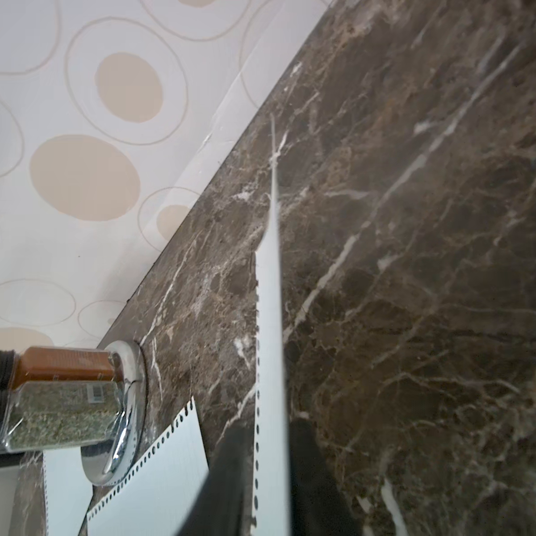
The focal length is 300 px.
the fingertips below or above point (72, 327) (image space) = Below.
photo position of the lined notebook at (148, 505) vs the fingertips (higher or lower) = Lower.
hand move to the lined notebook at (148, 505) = 0.109 m left / 0.215 m down / 0.090 m forward.
